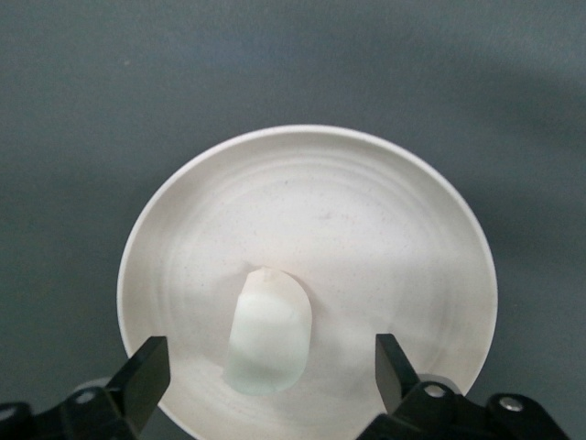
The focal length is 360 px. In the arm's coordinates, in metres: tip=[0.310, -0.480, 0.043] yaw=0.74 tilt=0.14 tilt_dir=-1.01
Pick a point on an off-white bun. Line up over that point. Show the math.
Off-white bun: at (270, 335)
Going straight down, the gripper lands at: (277, 331)
Error right in the image ≈ -0.003 m
Error up in the image ≈ -0.002 m
Image right, in the arm's axes = (cos(yaw), sin(yaw)) = (cos(0.74), sin(0.74)) = (0.738, 0.674)
Image up, in the arm's axes = (-sin(yaw), cos(yaw)) = (-0.674, 0.738)
Move = error right · image right + error up · image up = -0.003 · (0.738, 0.674) + (-0.002) · (-0.674, 0.738) = (-0.001, -0.003) m
Goal = tip + move = (0.310, -0.480) + (-0.001, -0.003) = (0.309, -0.483) m
Distance to move = √((-0.001)² + (-0.003)²) = 0.003 m
Lined up already (within 0.02 m)? 0.003 < 0.02, so yes
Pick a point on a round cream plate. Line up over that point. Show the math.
Round cream plate: at (320, 211)
Going straight down, the gripper lands at: (277, 331)
Error right in the image ≈ 0.025 m
Error up in the image ≈ 0.060 m
Image right, in the arm's axes = (cos(yaw), sin(yaw)) = (cos(0.74), sin(0.74)) = (0.738, 0.674)
Image up, in the arm's axes = (-sin(yaw), cos(yaw)) = (-0.674, 0.738)
Move = error right · image right + error up · image up = 0.025 · (0.738, 0.674) + 0.060 · (-0.674, 0.738) = (-0.022, 0.061) m
Goal = tip + move = (0.310, -0.480) + (-0.022, 0.061) = (0.288, -0.419) m
Distance to move = √((-0.022)² + 0.061²) = 0.065 m
Lined up already (within 0.02 m)? 0.065 ≥ 0.02, so no
